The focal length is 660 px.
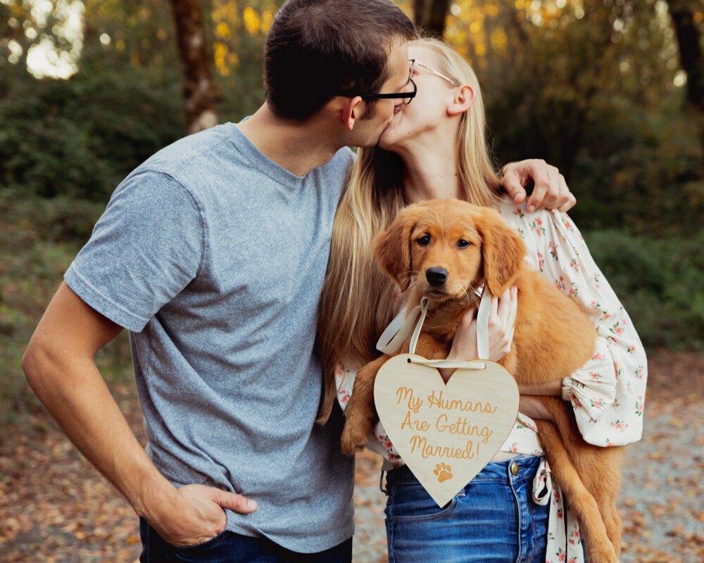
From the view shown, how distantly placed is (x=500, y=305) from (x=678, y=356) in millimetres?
10946

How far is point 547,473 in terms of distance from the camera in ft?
7.76

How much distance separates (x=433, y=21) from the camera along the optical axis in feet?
39.5

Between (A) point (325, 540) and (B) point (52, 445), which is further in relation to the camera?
(B) point (52, 445)

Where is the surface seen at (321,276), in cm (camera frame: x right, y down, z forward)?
(-11, -2, 234)

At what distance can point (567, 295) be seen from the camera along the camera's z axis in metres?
2.66

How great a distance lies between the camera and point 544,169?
2.56m

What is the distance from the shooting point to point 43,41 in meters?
15.2

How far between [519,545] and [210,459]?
1087mm

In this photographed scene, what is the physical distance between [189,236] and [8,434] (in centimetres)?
621

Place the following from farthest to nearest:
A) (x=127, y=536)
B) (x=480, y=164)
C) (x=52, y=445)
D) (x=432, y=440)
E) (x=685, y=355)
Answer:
(x=685, y=355), (x=52, y=445), (x=127, y=536), (x=480, y=164), (x=432, y=440)

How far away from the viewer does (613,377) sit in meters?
2.42

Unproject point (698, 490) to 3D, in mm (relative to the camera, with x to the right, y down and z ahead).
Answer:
(3711, 2242, 7035)

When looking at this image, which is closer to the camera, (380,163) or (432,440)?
(432,440)

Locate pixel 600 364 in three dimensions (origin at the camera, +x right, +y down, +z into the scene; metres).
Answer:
(0.93, 0.31, 2.45)

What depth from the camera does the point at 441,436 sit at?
7.09ft

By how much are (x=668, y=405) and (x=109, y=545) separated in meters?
8.01

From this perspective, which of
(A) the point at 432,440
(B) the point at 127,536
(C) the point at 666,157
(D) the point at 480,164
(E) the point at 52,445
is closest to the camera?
(A) the point at 432,440

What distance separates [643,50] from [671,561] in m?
12.7

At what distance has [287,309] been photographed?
7.29ft

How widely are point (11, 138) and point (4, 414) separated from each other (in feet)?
28.3

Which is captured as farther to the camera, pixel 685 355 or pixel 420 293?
pixel 685 355

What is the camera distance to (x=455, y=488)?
2.16 metres
